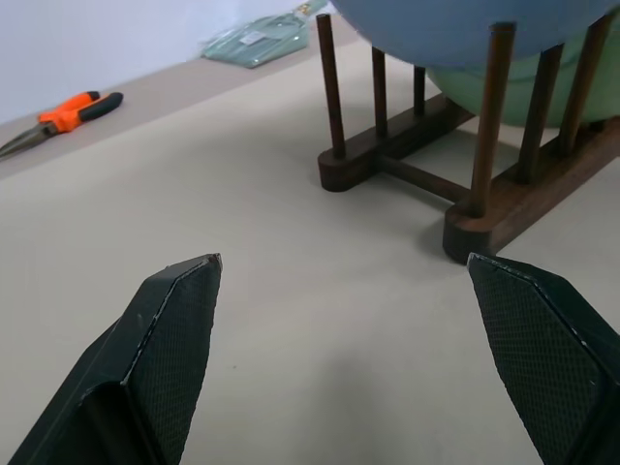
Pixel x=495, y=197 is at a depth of 18.5 cm.
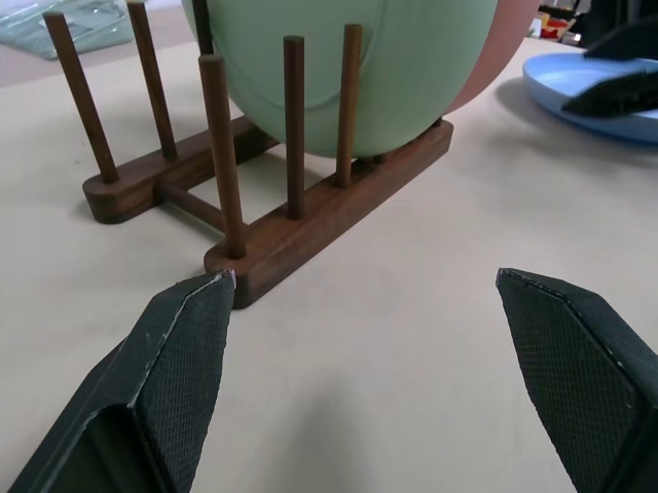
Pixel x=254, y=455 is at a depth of 12.5 cm.
